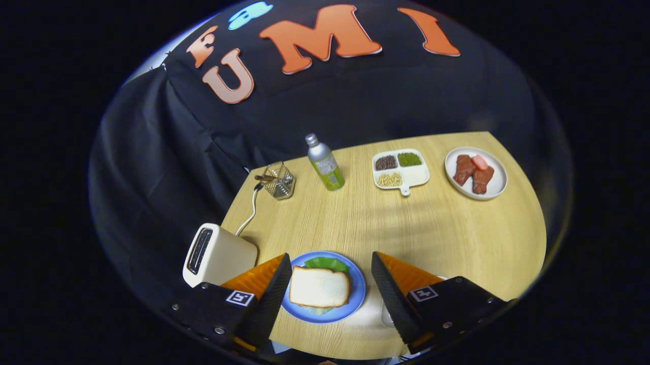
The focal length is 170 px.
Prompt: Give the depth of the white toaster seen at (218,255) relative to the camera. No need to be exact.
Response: 30 centimetres.

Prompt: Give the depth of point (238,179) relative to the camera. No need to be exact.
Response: 101 centimetres.

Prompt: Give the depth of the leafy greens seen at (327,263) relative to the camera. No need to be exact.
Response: 33 centimetres.

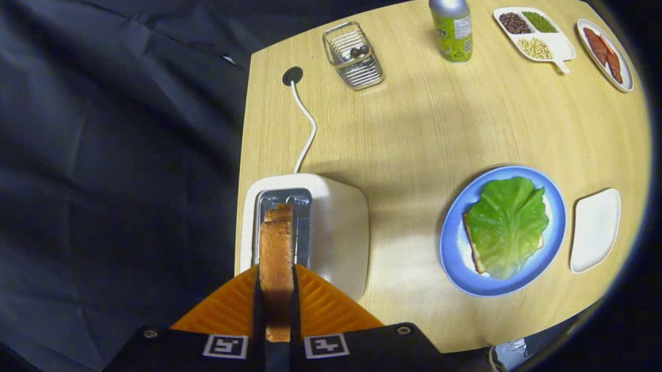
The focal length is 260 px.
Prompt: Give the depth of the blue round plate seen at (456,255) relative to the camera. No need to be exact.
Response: 34 centimetres.

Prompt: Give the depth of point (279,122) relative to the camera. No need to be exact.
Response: 54 centimetres.

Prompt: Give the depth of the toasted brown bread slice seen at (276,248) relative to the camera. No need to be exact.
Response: 13 centimetres.

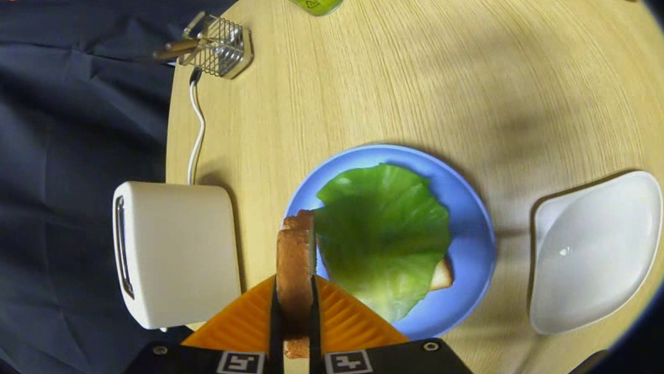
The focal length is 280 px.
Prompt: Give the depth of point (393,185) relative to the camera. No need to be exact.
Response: 23 centimetres.

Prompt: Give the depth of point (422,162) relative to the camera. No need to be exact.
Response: 21 centimetres.

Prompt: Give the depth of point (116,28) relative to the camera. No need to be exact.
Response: 52 centimetres.

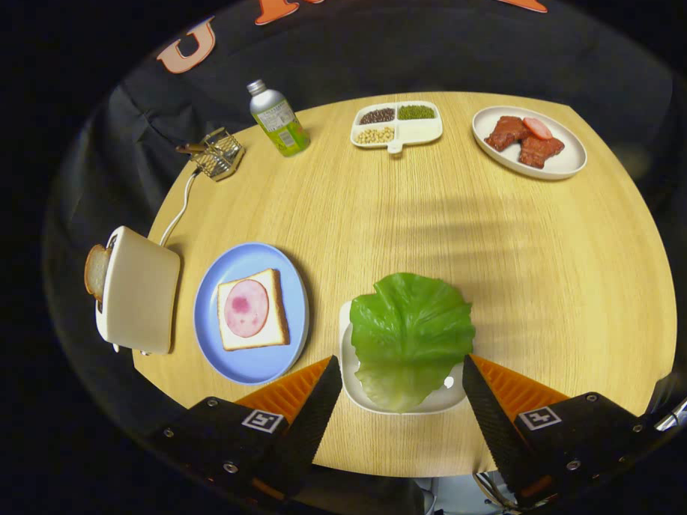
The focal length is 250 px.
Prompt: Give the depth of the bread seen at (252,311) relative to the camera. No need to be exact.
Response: 30 centimetres.

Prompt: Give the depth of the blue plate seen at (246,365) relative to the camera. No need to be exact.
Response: 29 centimetres.

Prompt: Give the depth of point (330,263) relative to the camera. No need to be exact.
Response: 31 centimetres.

